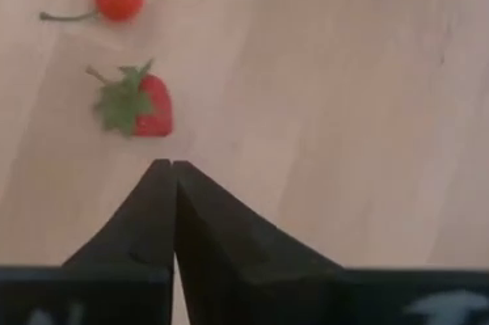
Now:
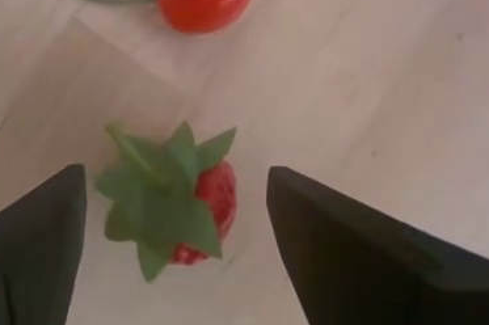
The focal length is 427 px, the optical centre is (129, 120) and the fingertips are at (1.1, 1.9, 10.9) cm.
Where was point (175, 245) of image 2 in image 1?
[135, 117]
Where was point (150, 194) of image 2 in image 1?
[119, 100]
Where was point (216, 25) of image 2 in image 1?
[132, 12]
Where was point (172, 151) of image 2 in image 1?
[127, 78]
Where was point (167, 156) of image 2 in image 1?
[125, 82]
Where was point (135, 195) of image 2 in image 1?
[114, 106]
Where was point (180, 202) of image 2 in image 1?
[134, 98]
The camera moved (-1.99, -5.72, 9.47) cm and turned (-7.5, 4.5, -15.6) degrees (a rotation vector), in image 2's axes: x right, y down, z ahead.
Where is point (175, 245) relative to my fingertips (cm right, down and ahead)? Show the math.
In image 1: (135, 117)
Lens distortion: small
Corrected for the turn = (135, 117) rotated by (7.5, -4.5, 15.6) degrees = (110, 59)
Parallax in y = 59 − 245 = -186 px
Pixels from centre = 59 − 120 = -61 px
Depth = (focal length × move down − pixels from centre × move ahead) / parallax = (427 × (-5.72) − (-61) × 9.47) / (-186) = (-2442.44 − (-577.67)) / (-186) = -1864.77 / (-186) = 10.0 cm
Right of the camera = (x − centre x) × depth / focal length = (175 − 129) × 10.0 / 427 = 1.1 cm
Down from the camera = (y − centre y) × depth / focal length = (245 − 120) × 10.0 / 427 = 2.9 cm
From the fingertips = (right, down, depth) − fingertips = (1.1, 2.9, 10.0) − (1.1, 1.9, 10.9) = (0.0, 1.0, -0.9) cm
Would closing now pinch that exact spot? yes
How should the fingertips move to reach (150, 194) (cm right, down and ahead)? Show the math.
In image 1: (119, 100)
Lens distortion: small
Corrected for the turn = (119, 100) rotated by (7.5, -4.5, 15.6) degrees = (99, 37)
Parallax in y = 37 − 194 = -157 px
Pixels from centre = 37 − 120 = -83 px
Depth = (focal length × move down − pixels from centre × move ahead) / parallax = (427 × (-5.72) − (-83) × 9.47) / (-157) = (-2442.44 − (-786.01)) / (-157) = -1656.43 / (-157) = 10.6 cm
Right of the camera = (x − centre x) × depth / focal length = (150 − 129) × 10.6 / 427 = 0.5 cm
Down from the camera = (y − centre y) × depth / focal length = (194 − 120) × 10.6 / 427 = 1.8 cm
From the fingertips = (right, down, depth) − fingertips = (0.5, 1.8, 10.6) − (1.1, 1.9, 10.9) = (-0.6, -0.1, -0.3) cm
Would closing now pinch that exact spot? yes
